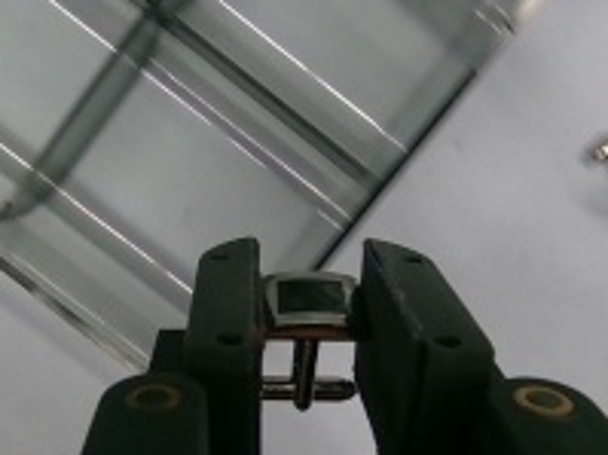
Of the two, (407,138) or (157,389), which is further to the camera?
(407,138)

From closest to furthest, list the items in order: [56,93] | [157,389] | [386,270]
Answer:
[157,389], [386,270], [56,93]

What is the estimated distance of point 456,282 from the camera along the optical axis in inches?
7.01

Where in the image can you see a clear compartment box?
(111,74)

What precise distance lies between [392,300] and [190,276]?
0.316 feet

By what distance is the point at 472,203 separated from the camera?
17.6cm

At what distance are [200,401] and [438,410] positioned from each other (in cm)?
2.8

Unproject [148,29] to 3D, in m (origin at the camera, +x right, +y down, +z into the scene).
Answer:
(-0.039, -0.049, 0.166)

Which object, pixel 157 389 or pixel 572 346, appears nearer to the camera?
pixel 157 389

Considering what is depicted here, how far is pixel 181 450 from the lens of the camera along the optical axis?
2.34 inches

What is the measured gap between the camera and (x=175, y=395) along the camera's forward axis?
0.067 m

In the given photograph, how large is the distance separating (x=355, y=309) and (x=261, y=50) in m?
0.094

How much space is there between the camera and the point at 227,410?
0.073 meters

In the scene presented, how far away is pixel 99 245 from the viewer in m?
0.169

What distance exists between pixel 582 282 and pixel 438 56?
2.76 inches

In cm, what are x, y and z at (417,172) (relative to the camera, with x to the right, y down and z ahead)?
(2.9, -1.4, 17.5)

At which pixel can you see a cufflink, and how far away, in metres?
(307, 300), 0.095 metres

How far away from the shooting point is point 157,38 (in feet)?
0.545

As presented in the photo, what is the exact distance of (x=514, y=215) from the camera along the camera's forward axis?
178 mm
